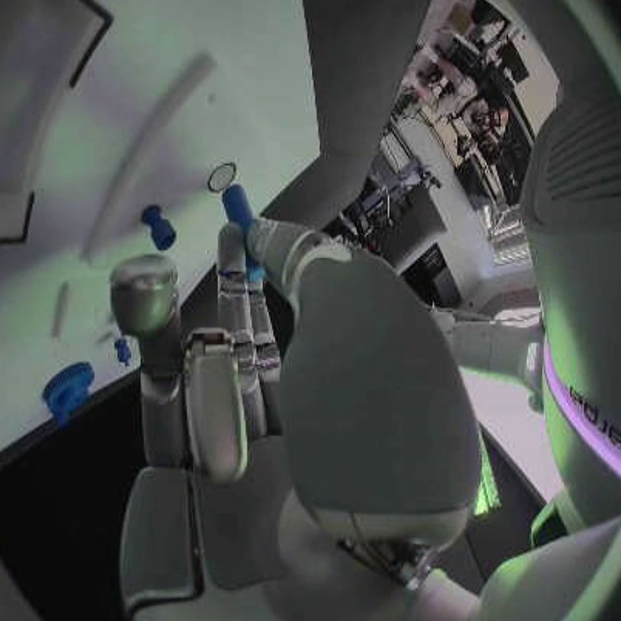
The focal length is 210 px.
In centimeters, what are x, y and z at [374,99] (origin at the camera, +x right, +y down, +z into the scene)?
(7.3, -18.6, 18.0)

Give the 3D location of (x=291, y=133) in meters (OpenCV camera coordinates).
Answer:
(-0.014, -0.113, 0.143)

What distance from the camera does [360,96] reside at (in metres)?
0.162

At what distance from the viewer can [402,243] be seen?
1354 millimetres

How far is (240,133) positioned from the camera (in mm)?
105

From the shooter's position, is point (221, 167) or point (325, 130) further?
point (325, 130)

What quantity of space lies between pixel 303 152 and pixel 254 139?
0.075 meters

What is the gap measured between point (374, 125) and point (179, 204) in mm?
266

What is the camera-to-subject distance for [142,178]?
0.073m

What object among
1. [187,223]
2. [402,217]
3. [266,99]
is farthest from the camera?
[402,217]

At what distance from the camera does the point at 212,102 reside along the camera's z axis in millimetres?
74

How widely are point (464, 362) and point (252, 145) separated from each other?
0.465m

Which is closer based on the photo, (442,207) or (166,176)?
(166,176)

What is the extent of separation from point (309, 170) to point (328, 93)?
102 mm

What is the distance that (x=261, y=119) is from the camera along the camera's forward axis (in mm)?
109

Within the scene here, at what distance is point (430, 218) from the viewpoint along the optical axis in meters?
1.232

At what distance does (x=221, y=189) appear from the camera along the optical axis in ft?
0.427
